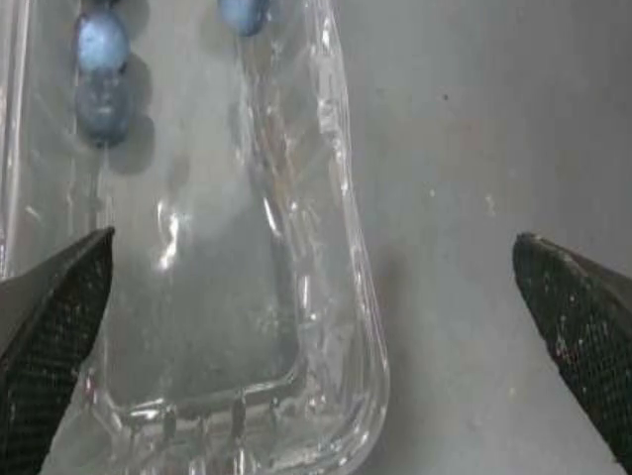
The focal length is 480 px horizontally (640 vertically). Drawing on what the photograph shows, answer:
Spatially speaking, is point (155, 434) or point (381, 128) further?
point (381, 128)

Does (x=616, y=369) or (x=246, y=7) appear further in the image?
(x=246, y=7)

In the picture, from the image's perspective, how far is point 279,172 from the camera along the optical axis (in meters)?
0.175

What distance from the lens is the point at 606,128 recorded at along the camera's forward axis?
0.651ft

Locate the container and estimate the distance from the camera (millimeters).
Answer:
(210,261), 163 millimeters

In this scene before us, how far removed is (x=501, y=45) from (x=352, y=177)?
0.081 metres

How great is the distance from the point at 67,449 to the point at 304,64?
0.131 meters

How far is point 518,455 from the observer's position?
0.523 ft

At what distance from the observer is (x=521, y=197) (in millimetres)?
185

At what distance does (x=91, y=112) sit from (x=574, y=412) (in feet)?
0.586

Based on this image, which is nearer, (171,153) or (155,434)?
(155,434)

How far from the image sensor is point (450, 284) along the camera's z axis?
17.2 centimetres

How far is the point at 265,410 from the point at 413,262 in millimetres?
64

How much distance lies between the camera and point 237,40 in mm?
187

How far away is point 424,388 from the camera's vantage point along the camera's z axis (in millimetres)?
161

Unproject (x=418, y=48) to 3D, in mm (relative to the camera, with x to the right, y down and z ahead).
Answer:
(41, -58, 198)

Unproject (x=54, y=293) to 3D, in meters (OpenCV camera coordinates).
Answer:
(-0.050, 0.008, 0.087)

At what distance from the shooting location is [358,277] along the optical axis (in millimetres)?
168
